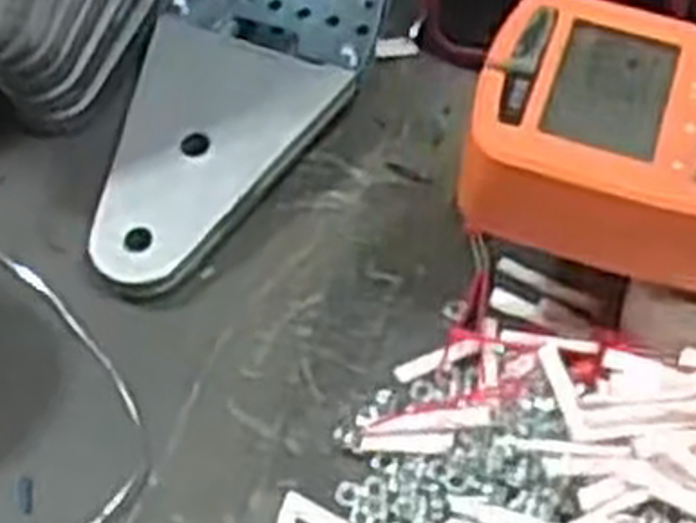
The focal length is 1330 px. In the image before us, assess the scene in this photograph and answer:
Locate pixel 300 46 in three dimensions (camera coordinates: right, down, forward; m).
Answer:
(-0.015, -0.069, 0.424)

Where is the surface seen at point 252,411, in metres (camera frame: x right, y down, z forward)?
(-0.026, 0.041, 0.367)

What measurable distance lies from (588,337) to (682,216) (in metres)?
0.058

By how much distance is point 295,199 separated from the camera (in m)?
0.416

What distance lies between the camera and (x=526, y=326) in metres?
0.378

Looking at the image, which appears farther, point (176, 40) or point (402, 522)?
point (176, 40)

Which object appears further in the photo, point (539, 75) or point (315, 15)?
point (315, 15)

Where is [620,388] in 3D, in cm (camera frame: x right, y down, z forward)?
(7.0, 3.3, 35.0)

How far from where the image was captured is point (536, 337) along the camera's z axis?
37.3 cm

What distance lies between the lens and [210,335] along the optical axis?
1.259ft

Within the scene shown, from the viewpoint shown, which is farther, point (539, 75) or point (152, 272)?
point (152, 272)

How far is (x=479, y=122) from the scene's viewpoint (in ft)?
1.091

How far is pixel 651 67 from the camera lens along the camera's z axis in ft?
1.141

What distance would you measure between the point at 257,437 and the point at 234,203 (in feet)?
0.247

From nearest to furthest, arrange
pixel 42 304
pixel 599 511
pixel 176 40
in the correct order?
pixel 599 511 < pixel 42 304 < pixel 176 40

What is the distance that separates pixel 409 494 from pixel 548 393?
0.152 ft

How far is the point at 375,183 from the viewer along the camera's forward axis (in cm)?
42.0

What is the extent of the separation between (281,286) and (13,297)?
79 millimetres

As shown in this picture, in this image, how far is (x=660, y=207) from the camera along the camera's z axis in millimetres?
322

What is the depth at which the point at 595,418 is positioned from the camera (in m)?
0.347

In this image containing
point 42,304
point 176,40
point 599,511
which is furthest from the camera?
point 176,40

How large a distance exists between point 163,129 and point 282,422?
10.3cm

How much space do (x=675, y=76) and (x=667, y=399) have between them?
82 mm
